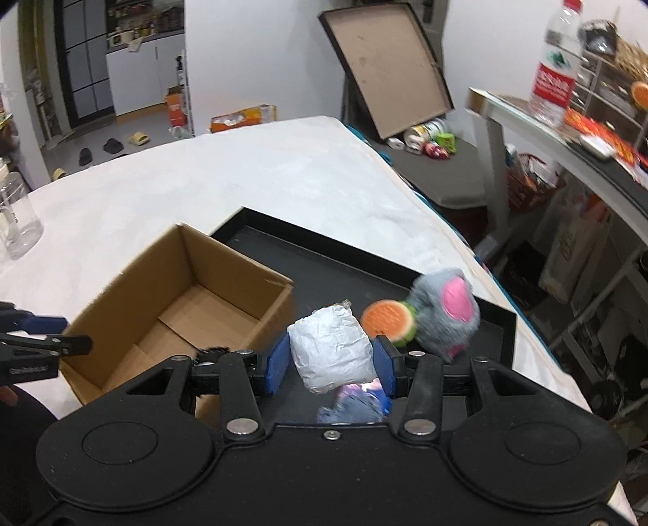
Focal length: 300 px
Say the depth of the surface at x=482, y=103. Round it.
37 cm
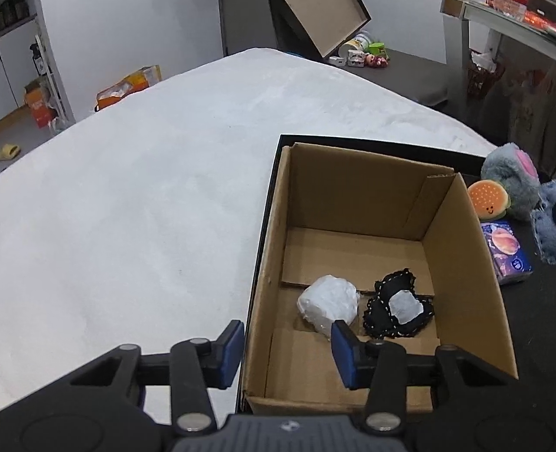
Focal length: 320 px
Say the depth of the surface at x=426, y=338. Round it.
24 cm
